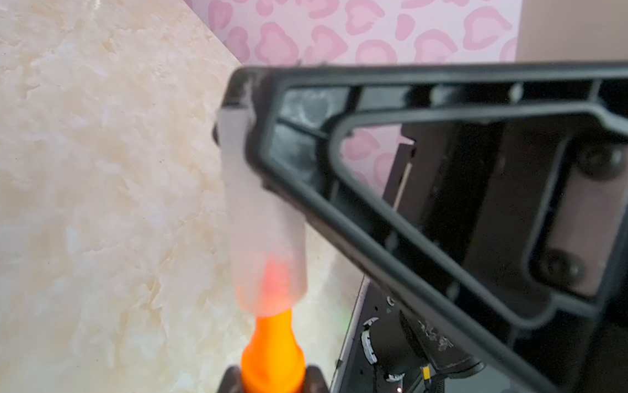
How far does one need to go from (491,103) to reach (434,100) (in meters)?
0.011

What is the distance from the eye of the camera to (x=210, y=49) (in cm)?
61.1

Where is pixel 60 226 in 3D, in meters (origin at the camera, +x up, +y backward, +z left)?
(-0.024, -0.301, 0.221)

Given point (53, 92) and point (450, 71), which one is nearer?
point (450, 71)

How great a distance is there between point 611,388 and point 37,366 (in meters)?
0.308

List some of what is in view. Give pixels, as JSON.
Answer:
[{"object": "short clear plastic tube cap", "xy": [262, 218]}]

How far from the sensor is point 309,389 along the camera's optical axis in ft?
0.279

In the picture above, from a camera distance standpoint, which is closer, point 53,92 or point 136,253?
point 136,253

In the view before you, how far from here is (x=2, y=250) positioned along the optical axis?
0.858 ft

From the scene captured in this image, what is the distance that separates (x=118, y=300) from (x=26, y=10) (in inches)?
13.59

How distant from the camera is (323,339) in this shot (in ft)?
1.455

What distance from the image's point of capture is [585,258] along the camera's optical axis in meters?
0.081

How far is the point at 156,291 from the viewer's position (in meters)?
0.331

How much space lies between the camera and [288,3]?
25.21 inches

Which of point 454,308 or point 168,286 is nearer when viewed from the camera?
point 454,308

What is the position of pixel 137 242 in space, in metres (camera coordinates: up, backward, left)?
(-0.041, -0.342, 0.172)

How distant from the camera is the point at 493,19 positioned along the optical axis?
22.38 inches

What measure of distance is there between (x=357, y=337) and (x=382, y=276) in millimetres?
423
